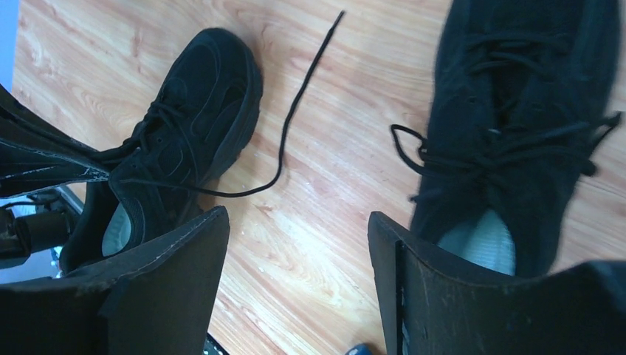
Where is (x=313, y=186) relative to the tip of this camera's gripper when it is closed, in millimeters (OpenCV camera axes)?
(9, -7, 167)

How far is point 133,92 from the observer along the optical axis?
429mm

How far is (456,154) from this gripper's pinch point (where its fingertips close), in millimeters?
93

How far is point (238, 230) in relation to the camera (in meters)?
0.37

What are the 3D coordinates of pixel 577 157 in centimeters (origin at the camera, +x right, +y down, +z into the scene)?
(13.7, -0.9, 16.0)

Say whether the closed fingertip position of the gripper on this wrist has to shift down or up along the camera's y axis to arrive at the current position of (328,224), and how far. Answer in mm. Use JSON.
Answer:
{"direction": "down", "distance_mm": 30}

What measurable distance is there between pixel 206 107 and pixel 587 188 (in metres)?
0.30

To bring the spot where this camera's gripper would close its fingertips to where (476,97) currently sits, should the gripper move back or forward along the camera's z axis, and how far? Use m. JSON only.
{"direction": "forward", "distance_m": 0.020}

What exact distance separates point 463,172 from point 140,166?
10.11 inches

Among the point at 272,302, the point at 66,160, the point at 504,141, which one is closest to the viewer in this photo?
the point at 504,141

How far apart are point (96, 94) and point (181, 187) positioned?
0.980ft

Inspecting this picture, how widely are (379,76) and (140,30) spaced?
0.33 m

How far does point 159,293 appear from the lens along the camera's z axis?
79 millimetres

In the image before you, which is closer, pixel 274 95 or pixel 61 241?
pixel 274 95

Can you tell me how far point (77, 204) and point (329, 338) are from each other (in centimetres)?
47.3

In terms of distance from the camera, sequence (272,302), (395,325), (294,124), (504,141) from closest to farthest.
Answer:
(395,325) → (504,141) → (294,124) → (272,302)

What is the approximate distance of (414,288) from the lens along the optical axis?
0.265 ft

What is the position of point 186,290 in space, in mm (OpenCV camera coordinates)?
(-38, 35, 96)

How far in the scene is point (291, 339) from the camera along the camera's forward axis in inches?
13.86

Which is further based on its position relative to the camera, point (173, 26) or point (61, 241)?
point (61, 241)

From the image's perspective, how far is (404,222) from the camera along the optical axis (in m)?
0.28

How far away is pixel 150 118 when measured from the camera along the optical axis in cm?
29.1

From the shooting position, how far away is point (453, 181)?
6.40 inches

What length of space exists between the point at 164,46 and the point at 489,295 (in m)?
0.44

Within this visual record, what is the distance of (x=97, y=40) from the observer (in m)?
0.45

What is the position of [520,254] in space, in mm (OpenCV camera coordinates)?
(109, 41, 163)

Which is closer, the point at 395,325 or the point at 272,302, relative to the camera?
the point at 395,325
